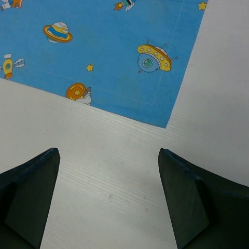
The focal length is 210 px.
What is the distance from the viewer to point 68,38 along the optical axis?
12.76 inches

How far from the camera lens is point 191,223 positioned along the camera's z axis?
90mm

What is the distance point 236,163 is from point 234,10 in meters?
0.200

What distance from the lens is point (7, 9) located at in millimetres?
355

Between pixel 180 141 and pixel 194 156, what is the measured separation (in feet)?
0.085

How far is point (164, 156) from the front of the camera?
0.437 feet

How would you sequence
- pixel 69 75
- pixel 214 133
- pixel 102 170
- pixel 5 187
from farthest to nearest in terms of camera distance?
pixel 69 75 → pixel 102 170 → pixel 214 133 → pixel 5 187

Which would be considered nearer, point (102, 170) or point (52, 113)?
point (102, 170)

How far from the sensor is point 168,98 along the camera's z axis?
11.27 inches

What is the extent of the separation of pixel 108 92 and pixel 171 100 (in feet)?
0.300

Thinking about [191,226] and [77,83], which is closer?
[191,226]

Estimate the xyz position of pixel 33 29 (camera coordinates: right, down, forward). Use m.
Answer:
(-0.158, -0.164, 0.339)

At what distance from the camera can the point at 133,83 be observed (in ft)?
0.976

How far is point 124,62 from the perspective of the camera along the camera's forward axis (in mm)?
302

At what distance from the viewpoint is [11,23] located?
0.350 m

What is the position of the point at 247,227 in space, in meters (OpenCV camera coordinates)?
(0.034, 0.028, 0.058)

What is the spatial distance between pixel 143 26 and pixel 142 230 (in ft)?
0.949
